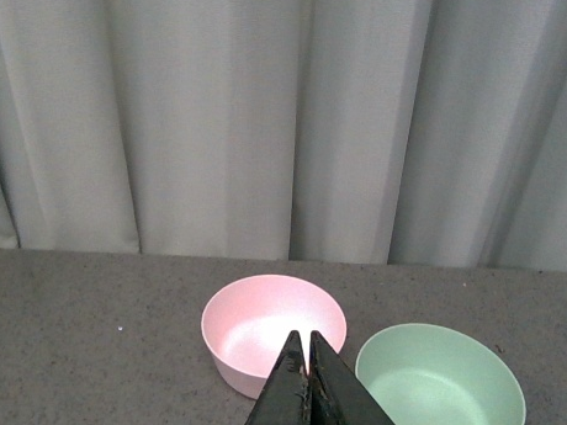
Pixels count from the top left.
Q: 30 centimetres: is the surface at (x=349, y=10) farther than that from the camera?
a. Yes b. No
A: a. Yes
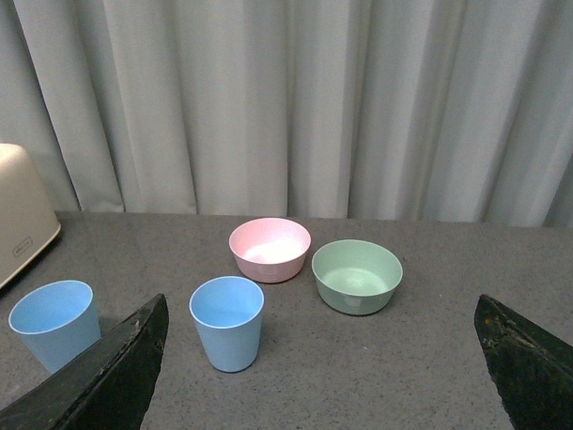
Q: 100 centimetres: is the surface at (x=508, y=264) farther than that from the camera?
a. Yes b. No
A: b. No
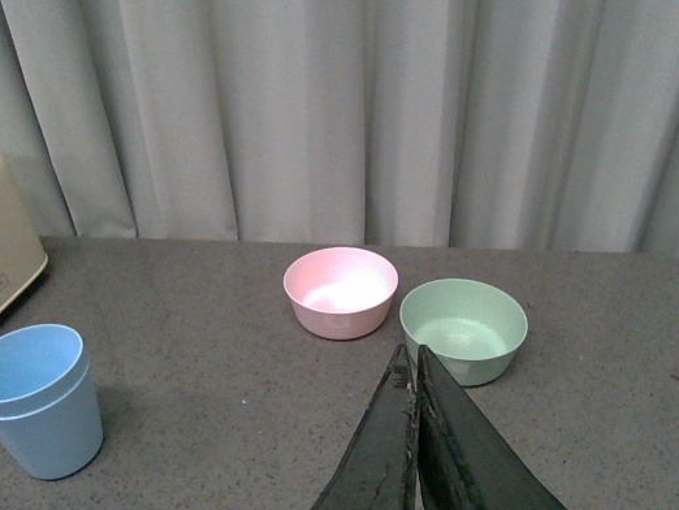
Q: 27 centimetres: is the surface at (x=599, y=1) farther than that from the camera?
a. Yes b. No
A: a. Yes
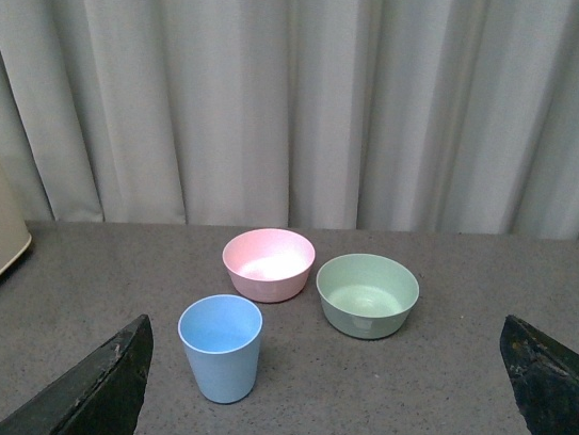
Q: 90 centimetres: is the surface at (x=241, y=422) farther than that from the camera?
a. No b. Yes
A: a. No
